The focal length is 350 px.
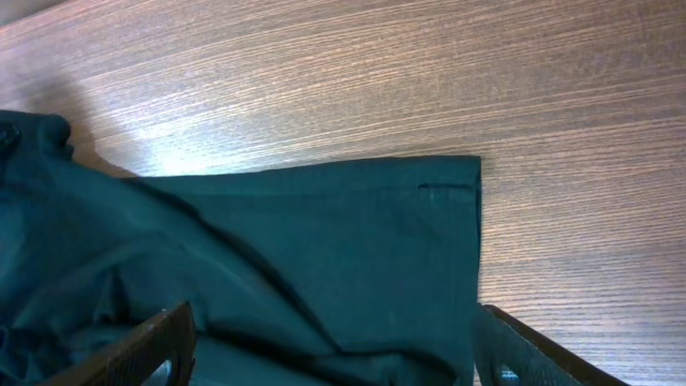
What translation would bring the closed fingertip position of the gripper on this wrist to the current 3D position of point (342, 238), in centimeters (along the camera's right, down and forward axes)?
(0.2, 0.3, 18.8)

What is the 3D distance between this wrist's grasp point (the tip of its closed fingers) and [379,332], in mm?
192

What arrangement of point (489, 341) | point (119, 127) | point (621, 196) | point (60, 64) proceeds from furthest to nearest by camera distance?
point (60, 64) > point (119, 127) > point (621, 196) > point (489, 341)

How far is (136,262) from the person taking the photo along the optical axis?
329mm

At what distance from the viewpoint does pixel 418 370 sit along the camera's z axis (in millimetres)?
258

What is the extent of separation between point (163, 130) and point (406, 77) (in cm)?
23.4

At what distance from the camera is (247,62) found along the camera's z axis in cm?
32.0

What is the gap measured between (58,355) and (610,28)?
56.0 centimetres

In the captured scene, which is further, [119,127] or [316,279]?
[119,127]

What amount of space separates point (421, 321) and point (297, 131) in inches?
7.24

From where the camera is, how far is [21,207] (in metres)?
0.360

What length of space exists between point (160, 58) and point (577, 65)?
0.368 metres

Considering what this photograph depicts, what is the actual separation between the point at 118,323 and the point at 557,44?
0.448 metres

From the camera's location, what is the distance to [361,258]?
0.278 meters

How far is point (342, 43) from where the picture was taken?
299 mm

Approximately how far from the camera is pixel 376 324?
10.63 inches

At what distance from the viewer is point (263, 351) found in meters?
0.290

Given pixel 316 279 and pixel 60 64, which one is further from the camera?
pixel 60 64

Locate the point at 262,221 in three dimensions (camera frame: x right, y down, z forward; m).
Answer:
(-0.067, 0.025, 0.300)

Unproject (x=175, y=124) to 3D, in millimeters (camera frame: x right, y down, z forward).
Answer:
(-158, -64, 333)

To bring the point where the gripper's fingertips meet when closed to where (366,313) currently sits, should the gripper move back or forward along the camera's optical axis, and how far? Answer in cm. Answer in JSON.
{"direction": "forward", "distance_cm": 17.8}

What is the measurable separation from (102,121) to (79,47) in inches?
3.66

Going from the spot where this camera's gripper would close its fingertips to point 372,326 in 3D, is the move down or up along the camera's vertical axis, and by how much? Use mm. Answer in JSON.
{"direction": "down", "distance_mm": 70}

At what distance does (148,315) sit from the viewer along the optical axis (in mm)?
322

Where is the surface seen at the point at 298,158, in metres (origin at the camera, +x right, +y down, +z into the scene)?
(-0.035, -0.029, 0.300)

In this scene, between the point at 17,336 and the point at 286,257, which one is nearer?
the point at 286,257

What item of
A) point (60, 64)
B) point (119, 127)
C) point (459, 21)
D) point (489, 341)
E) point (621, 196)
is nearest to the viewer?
point (489, 341)
